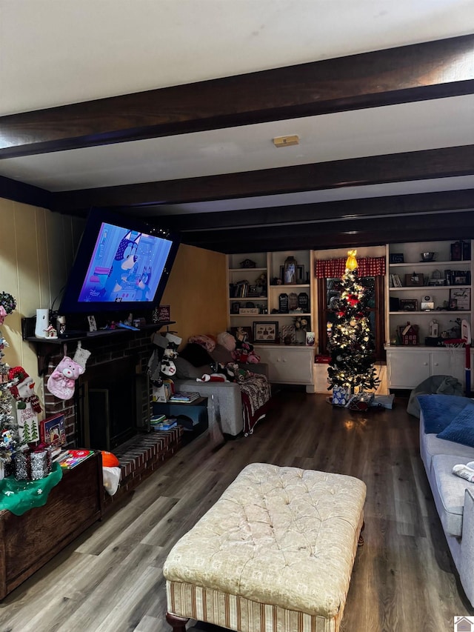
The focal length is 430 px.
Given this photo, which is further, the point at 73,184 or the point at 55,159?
the point at 73,184

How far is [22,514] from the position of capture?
2252mm

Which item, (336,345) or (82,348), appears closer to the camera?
(82,348)

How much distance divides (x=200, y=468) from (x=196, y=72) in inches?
124

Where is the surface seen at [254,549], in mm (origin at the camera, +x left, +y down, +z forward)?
(-76, 1025, 1872)

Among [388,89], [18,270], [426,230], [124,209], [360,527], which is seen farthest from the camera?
[426,230]

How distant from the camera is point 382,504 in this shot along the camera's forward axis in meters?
3.09

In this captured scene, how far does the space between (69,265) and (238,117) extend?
2310 mm

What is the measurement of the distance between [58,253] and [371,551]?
3044 millimetres

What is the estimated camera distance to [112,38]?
1.44 m

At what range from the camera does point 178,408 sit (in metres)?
4.50

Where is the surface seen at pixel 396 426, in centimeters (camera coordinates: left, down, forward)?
(-185, 128, 495)

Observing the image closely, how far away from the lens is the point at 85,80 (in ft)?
5.60

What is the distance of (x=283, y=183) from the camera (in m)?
2.91

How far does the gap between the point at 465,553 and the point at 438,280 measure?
487 centimetres

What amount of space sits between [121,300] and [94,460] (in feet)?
4.72

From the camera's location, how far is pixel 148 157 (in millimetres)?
2631

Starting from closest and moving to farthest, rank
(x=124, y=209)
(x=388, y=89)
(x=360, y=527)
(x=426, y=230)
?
1. (x=388, y=89)
2. (x=360, y=527)
3. (x=124, y=209)
4. (x=426, y=230)

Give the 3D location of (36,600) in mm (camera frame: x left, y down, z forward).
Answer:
(1019, 1447, 2168)

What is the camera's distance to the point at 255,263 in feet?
23.8

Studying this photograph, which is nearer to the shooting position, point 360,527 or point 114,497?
point 360,527

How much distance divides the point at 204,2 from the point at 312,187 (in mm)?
1713

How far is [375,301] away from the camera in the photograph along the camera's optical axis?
263 inches
